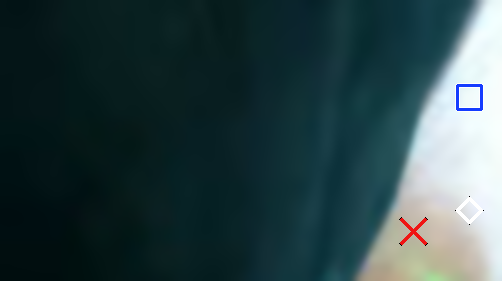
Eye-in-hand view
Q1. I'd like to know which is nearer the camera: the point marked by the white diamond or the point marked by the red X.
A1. The point marked by the red X is nearer the lens.

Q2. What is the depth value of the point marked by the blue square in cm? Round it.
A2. Depth: 15cm.

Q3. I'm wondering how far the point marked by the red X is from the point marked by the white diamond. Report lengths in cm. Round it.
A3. approx 4cm

